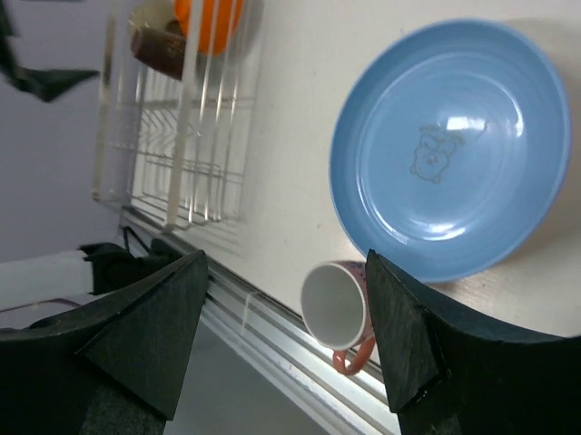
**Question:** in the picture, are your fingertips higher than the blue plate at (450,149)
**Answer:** No

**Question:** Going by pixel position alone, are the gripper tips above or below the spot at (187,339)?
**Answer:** Above

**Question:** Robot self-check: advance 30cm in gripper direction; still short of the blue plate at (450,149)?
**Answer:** No

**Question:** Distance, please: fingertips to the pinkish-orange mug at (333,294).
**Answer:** 17.1cm

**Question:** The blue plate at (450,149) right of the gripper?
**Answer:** Yes

